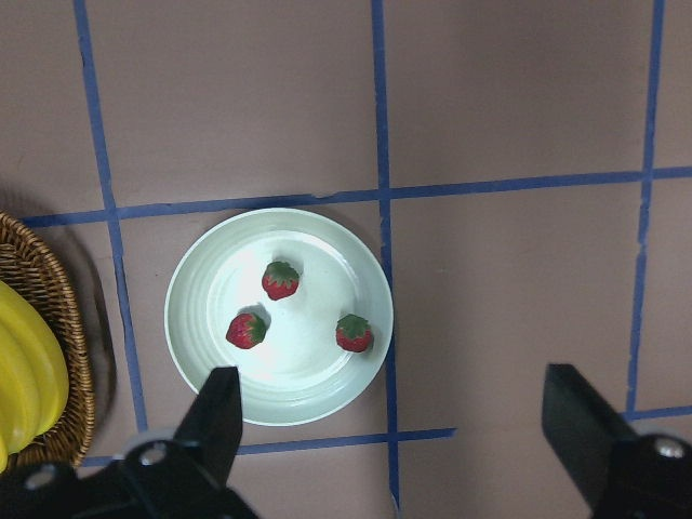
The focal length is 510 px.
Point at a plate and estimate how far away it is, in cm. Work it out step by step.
Location: (298, 377)
Edges: (181, 259), (377, 371)
Apparent span = sqrt((377 - 181)^2 + (371 - 259)^2) = 226 px
Actual span ≈ 19.8 cm
Depth = focal length * actual span / apparent span = 510 * 19.8 / 226 = 44.7 cm
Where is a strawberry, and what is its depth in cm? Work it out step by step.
Location: (354, 332)
Edges: (337, 328), (372, 339)
Apparent span = sqrt((372 - 337)^2 + (339 - 328)^2) = 37 px
Actual span ≈ 3.3 cm
Depth = focal length * actual span / apparent span = 510 * 3.3 / 37 = 45.5 cm
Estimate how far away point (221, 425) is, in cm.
12.3
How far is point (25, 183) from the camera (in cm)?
43.0
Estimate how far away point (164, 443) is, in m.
0.104
